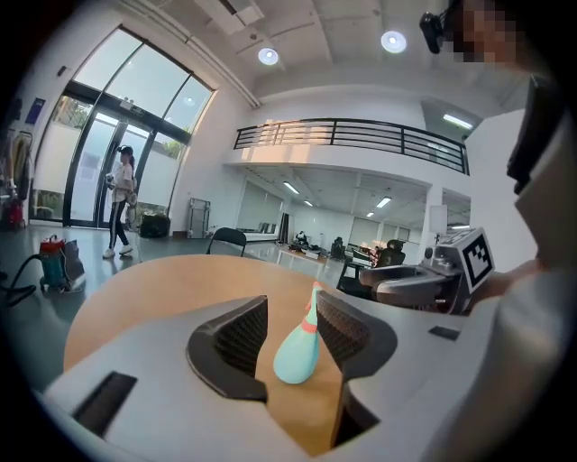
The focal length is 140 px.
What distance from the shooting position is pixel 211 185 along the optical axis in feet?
11.391

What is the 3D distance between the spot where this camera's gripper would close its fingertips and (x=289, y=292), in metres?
0.487

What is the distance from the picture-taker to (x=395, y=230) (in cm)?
511.3

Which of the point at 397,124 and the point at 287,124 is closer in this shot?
the point at 397,124

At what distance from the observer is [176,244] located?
2.428 meters

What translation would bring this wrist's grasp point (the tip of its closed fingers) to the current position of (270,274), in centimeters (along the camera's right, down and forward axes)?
(-10.8, 18.6, 58.6)

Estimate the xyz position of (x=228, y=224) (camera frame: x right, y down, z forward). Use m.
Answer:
(-2.041, -0.180, 4.385)

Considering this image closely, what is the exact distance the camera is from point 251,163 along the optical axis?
3.188 meters

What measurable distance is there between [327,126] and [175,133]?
3560 mm

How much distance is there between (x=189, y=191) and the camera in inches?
116.84

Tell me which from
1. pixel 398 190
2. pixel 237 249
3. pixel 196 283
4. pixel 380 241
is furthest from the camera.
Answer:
pixel 380 241

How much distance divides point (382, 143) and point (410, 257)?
153.92 inches

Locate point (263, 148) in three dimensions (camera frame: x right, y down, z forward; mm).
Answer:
(-607, -1958, 2976)

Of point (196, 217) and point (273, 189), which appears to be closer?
point (196, 217)

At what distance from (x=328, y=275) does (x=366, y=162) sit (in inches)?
124.29

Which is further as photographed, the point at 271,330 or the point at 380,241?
the point at 380,241

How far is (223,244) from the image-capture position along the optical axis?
387.5 centimetres

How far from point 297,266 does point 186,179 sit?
3.802 metres

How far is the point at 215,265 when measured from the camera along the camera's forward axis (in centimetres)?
60.9

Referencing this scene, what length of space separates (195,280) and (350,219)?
19.918 feet

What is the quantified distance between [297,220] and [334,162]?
4308 mm

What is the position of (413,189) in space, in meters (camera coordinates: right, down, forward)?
(2.918, -0.930, 2.473)

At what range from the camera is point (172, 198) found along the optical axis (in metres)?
2.716

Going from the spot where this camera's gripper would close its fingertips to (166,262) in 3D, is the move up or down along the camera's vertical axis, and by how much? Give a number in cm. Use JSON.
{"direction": "down", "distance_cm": 8.9}

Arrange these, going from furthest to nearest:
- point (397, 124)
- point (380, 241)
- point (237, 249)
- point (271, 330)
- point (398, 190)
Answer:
point (380, 241) > point (237, 249) > point (398, 190) > point (397, 124) > point (271, 330)

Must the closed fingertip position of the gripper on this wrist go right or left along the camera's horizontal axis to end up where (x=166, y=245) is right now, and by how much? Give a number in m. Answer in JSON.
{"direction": "left", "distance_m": 2.480}

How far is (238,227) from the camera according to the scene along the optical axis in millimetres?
4872
